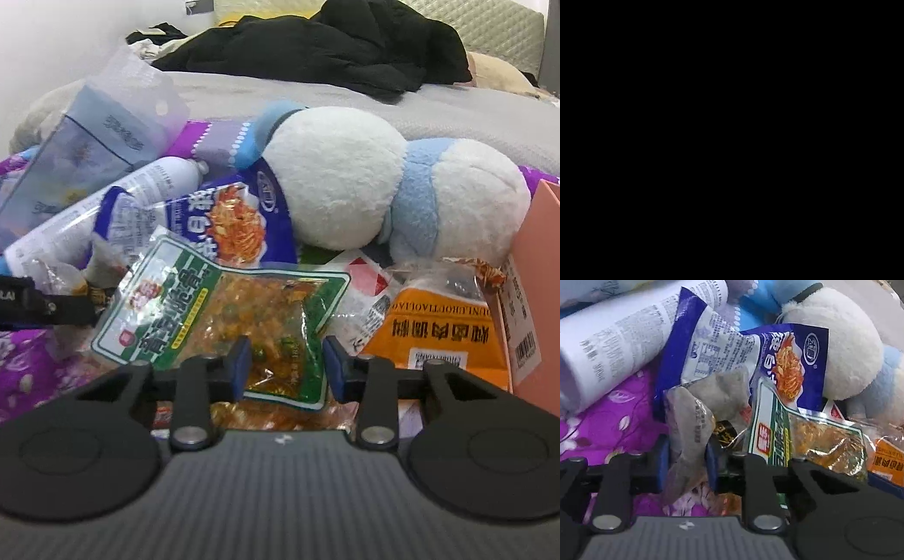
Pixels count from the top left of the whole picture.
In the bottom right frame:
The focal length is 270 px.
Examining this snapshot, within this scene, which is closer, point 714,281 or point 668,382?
point 668,382

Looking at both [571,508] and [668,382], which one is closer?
[571,508]

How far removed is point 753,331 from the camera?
0.24 metres

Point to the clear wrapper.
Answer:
[692, 429]

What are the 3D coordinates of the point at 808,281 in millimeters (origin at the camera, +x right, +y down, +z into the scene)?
(97, -160, 290)

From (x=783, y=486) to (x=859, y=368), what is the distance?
0.23m

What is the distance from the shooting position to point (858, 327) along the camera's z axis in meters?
0.27

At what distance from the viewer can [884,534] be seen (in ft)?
0.19

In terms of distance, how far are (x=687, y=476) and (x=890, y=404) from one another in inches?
11.03

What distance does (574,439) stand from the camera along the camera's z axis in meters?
0.15

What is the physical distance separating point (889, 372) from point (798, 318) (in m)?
0.14

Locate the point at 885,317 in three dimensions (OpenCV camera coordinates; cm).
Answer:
(41.6, -24.4, 60.2)

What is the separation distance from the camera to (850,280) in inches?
24.50

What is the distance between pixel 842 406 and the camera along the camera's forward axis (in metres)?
0.34

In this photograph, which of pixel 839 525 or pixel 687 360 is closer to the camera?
pixel 839 525

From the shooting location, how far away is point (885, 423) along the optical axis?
1.049 feet

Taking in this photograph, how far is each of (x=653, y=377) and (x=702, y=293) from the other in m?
0.09

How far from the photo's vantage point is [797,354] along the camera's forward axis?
27.3cm
